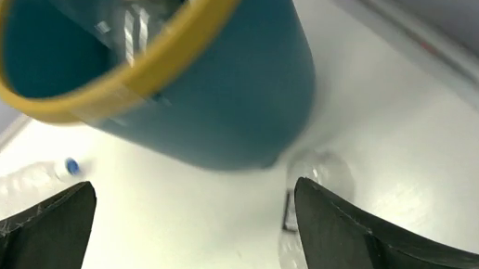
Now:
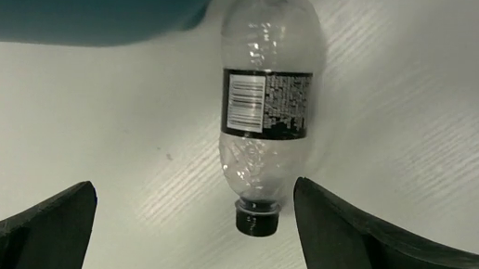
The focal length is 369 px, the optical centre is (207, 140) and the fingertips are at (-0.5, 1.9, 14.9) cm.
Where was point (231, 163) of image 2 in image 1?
[285, 254]
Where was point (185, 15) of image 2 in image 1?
[266, 157]
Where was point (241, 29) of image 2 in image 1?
[300, 169]
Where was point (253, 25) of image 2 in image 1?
[308, 167]
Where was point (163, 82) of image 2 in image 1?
[244, 202]
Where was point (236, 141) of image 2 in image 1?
[291, 238]
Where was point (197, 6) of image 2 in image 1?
[272, 151]
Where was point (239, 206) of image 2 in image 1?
out of view
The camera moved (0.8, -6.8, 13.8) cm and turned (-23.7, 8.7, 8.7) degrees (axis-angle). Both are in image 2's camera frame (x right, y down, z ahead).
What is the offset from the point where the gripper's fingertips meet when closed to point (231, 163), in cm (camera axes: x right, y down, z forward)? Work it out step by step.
Same point in image 1: (285, 254)
Lens distortion: small
Without the rotation = (285, 254) rotated by (23.7, -8.7, -8.7) degrees = (230, 89)
Disparity in y = 89 − 163 = -74 px
Pixels from centre = 89 − 140 = -51 px
Depth = (focal length × move down − pixels from centre × move ahead) / disparity = (369 × (-6.8) − (-51) × 13.8) / (-74) = (-2509.2 − (-703.8)) / (-74) = -1805.4 / (-74) = 24.4 cm
Right of the camera = (x − centre x) × depth / focal length = (231 − 207) × 24.4 / 369 = 1.6 cm
Down from the camera = (y − centre y) × depth / focal length = (163 − 140) × 24.4 / 369 = 1.5 cm
From the fingertips = (right, down, depth) − fingertips = (1.6, 1.5, 24.4) − (-0.5, 1.9, 14.9) = (2.1, -0.4, 9.5) cm
Would closing now pinch that exact spot? no
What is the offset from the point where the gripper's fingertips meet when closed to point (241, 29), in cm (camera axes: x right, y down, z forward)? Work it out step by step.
Same point in image 1: (300, 169)
Lens distortion: small
Without the rotation = (300, 169) rotated by (23.7, -8.7, -8.7) degrees = (237, 2)
Disparity in y = 2 − 29 = -27 px
Pixels from centre = 2 − 140 = -138 px
Depth = (focal length × move down − pixels from centre × move ahead) / disparity = (369 × (-6.8) − (-138) × 13.8) / (-27) = (-2509.2 − (-1904.4)) / (-27) = -604.8 / (-27) = 22.4 cm
Right of the camera = (x − centre x) × depth / focal length = (241 − 207) × 22.4 / 369 = 2.1 cm
Down from the camera = (y − centre y) × depth / focal length = (29 − 140) × 22.4 / 369 = -6.7 cm
From the fingertips = (right, down, depth) − fingertips = (2.1, -6.7, 22.4) − (-0.5, 1.9, 14.9) = (2.6, -8.6, 7.5) cm
Would closing now pinch that exact spot? no
